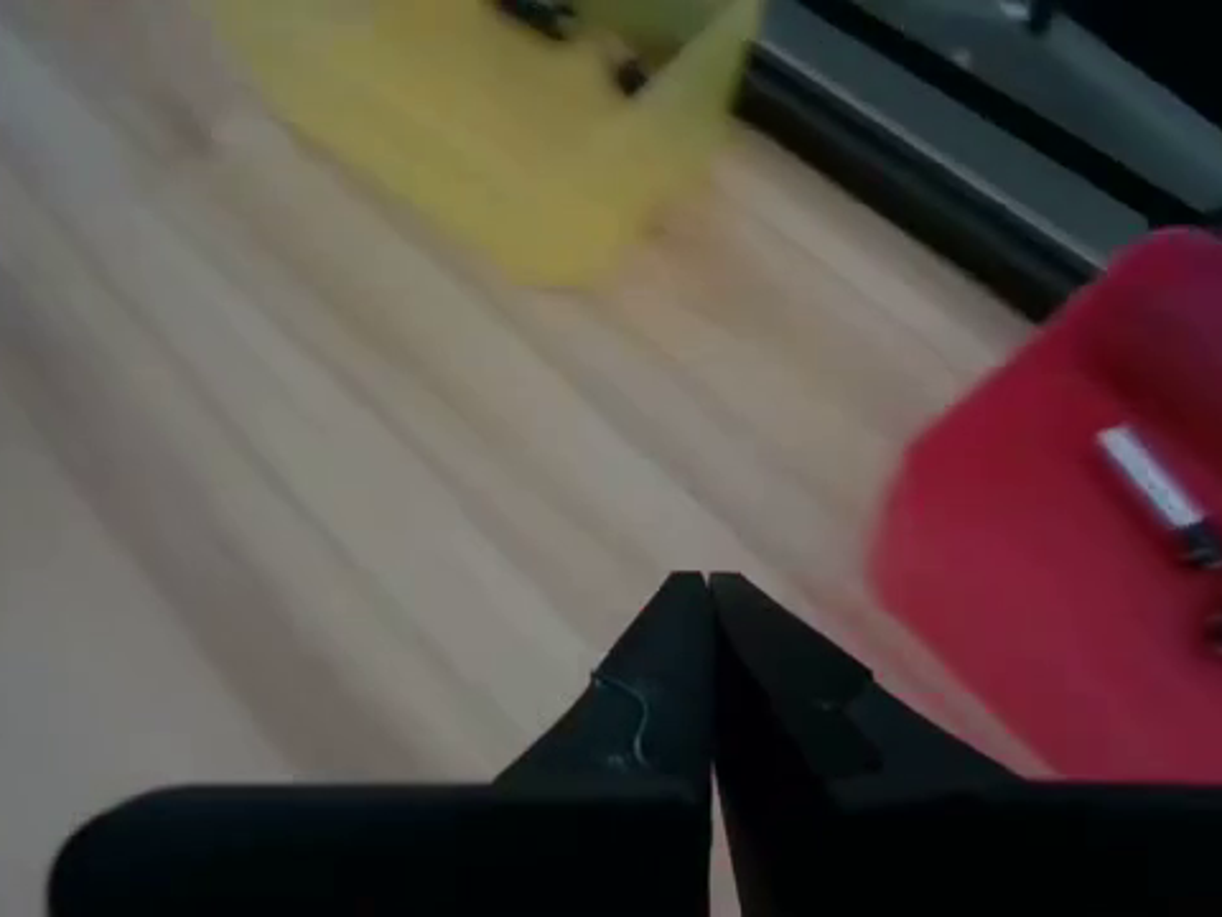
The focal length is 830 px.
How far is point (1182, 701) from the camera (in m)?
0.24
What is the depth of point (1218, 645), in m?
0.24
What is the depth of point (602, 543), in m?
0.26
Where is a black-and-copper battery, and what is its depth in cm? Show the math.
Location: (1154, 485)
Edge pixels: (1113, 428), (1214, 566)
Apparent size = √((1214 - 1113)² + (566 - 428)²) = 171 px
Real size ≈ 5.0 cm
Depth = focal length · real size / apparent size = 830 · 5.0 / 171 = 24.3 cm
